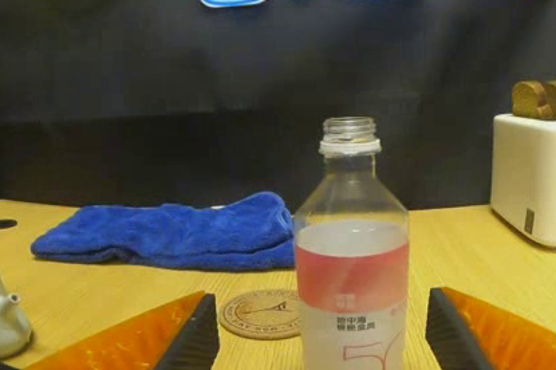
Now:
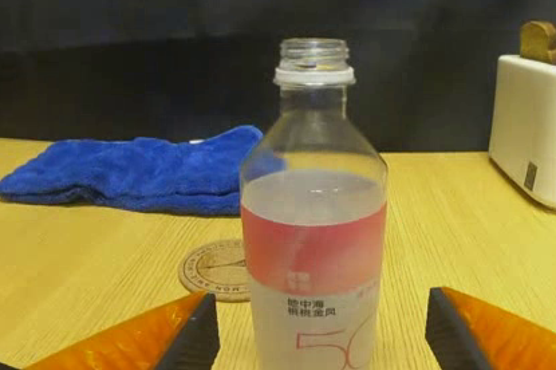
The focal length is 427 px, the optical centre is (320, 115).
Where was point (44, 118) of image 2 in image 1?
[70, 186]
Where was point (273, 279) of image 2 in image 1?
[324, 302]
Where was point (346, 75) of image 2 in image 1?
[374, 145]
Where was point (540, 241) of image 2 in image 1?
[542, 276]
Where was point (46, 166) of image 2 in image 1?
[79, 229]
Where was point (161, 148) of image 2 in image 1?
[187, 213]
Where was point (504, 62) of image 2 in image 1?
[499, 121]
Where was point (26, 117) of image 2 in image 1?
[51, 184]
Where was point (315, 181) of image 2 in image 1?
[354, 225]
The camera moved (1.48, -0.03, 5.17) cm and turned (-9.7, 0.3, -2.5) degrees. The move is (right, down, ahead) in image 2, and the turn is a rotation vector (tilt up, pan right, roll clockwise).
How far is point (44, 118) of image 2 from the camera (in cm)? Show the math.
In image 1: (70, 186)
Lens distortion: too large to triangulate
Depth by eye ~ 64.3 cm
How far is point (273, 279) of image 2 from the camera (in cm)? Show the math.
In image 1: (324, 302)
Lens distortion: too large to triangulate
Depth by eye ~ 14.4 cm
